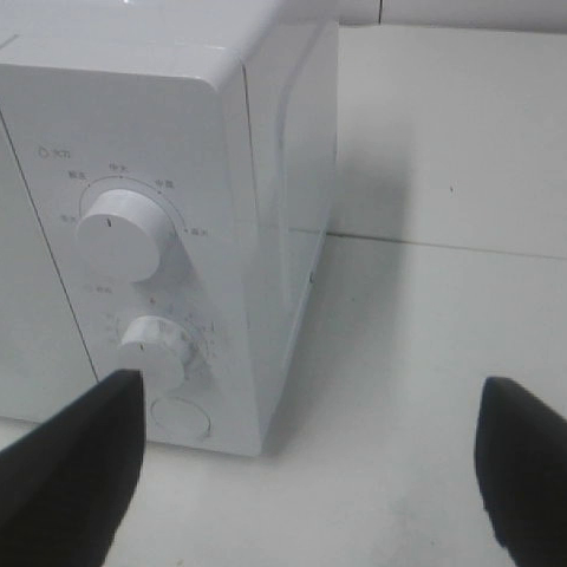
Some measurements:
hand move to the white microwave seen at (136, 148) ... 6.9 centimeters left; 3.0 centimeters up; 13.8 centimeters forward
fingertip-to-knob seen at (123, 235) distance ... 15.4 centimeters
